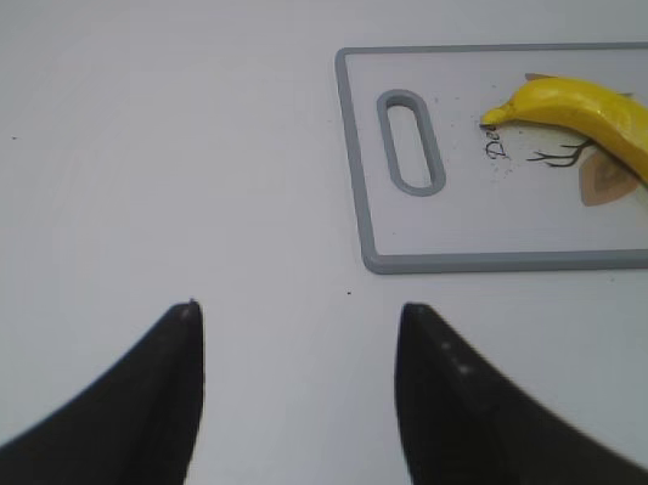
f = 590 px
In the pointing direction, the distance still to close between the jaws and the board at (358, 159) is 0.328 m.
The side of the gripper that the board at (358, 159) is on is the right.
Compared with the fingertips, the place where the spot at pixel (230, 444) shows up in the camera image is lower.
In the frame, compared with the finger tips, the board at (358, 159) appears higher.
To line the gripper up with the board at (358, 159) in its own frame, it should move 0.048 m right and 0.063 m down.
